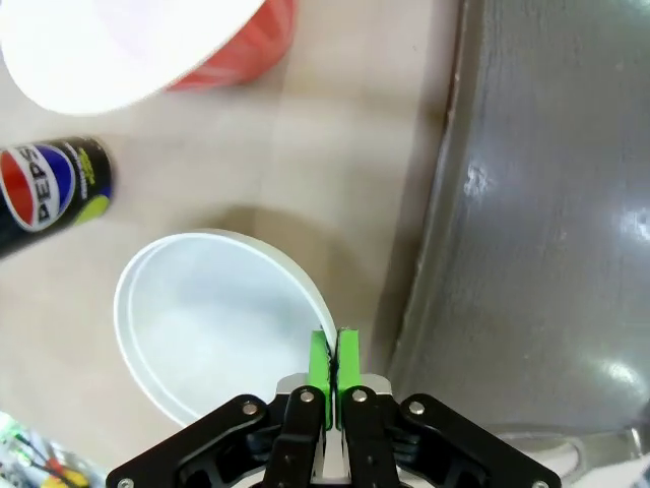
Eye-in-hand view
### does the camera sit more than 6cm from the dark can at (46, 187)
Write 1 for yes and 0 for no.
1

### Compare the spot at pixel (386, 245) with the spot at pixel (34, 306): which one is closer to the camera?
The spot at pixel (386, 245).

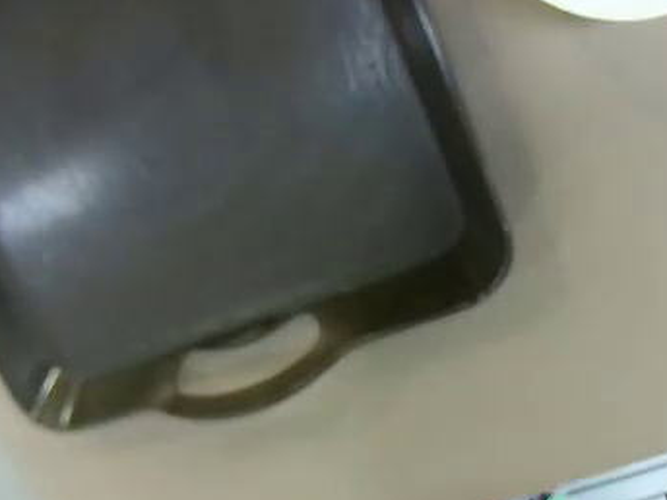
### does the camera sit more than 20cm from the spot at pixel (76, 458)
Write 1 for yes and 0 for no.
1

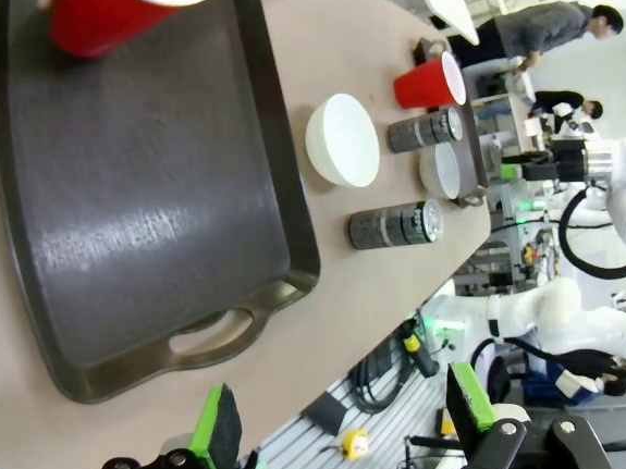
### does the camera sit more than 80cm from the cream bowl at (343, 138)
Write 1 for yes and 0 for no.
0

